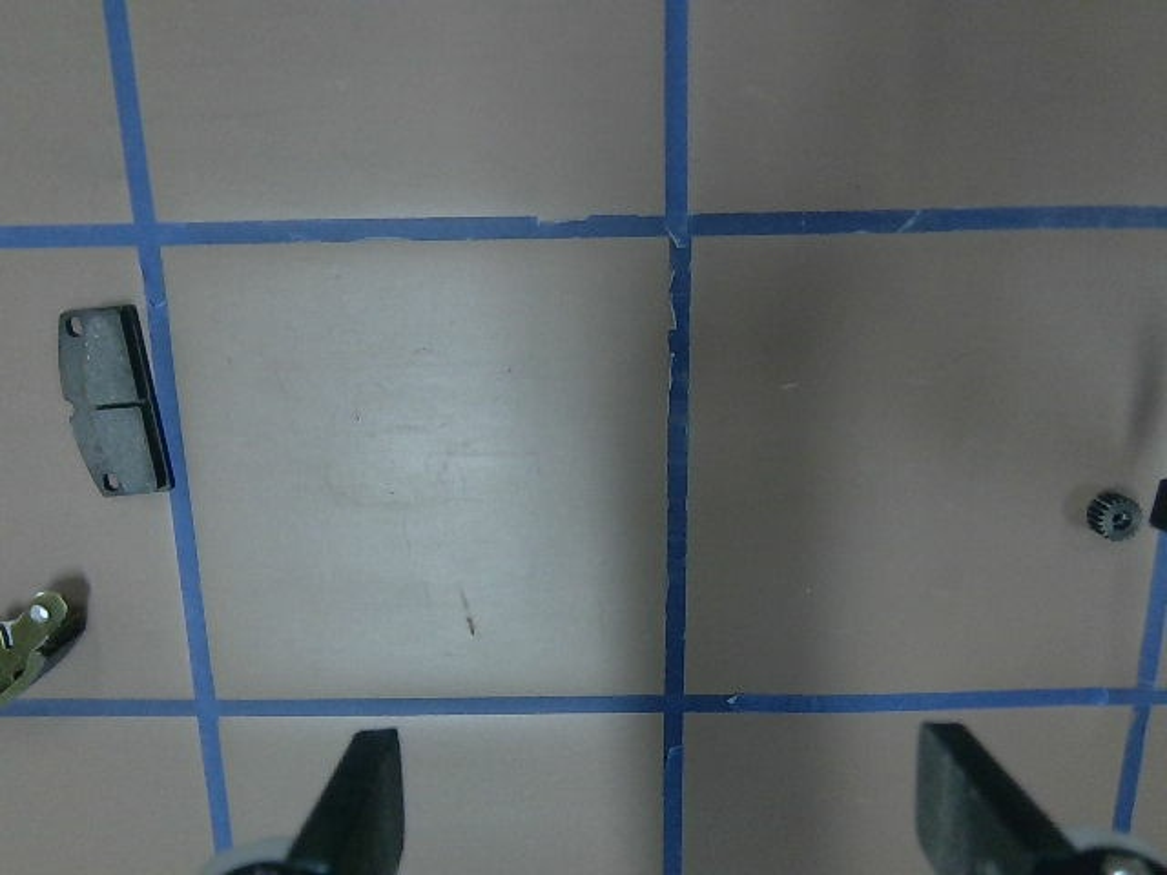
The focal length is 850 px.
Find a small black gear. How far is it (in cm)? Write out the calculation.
Position in the image: (1113, 514)
Edges: (1103, 537), (1124, 496)
Size in pixels = sqrt((1124 - 1103)**2 + (537 - 496)**2) = 46 px
Actual size ~ 2.2 cm
Depth = focal length * actual size / size in pixels = 850 * 2.2 / 46 = 40.7 cm
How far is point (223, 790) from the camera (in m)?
0.453
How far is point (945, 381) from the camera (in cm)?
39.7
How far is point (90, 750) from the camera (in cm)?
44.7
